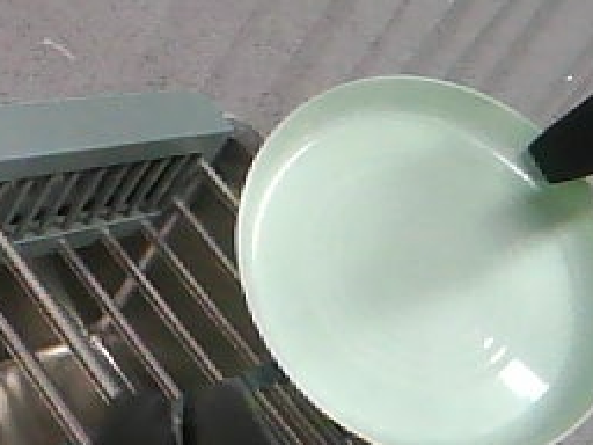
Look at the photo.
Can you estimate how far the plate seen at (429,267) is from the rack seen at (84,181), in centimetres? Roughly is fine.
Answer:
Roughly 19 centimetres.
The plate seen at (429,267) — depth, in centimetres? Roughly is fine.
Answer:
Roughly 54 centimetres.
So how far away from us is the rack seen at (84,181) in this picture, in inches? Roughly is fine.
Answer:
Roughly 24 inches.
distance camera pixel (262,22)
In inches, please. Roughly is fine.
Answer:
Roughly 32 inches.
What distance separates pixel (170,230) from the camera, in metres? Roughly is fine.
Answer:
Roughly 0.66 metres.
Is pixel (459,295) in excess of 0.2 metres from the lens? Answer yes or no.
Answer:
Yes.
